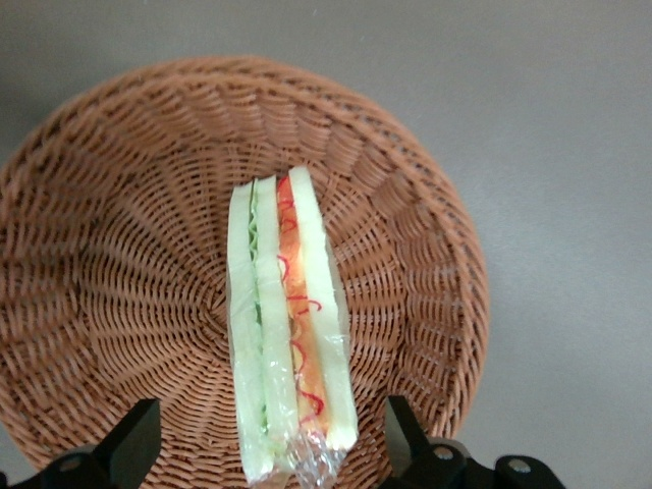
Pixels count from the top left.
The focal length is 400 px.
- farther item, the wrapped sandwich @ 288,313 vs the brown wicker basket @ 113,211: brown wicker basket
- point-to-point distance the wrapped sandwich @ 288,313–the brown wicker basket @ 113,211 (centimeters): 15
